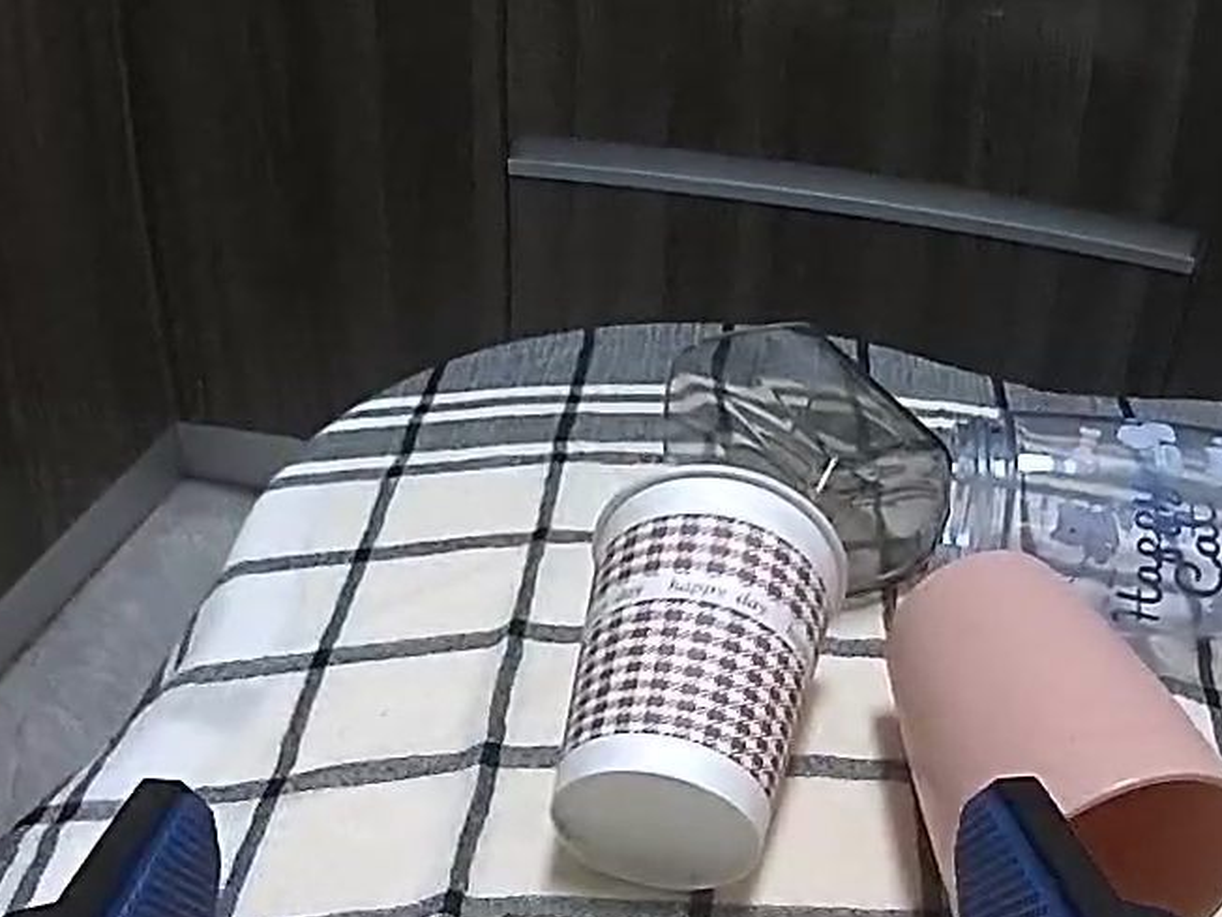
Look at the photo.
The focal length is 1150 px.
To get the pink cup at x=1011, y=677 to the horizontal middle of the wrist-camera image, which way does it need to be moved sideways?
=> left
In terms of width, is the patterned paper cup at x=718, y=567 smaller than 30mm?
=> nope
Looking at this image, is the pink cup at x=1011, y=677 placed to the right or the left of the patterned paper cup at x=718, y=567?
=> right
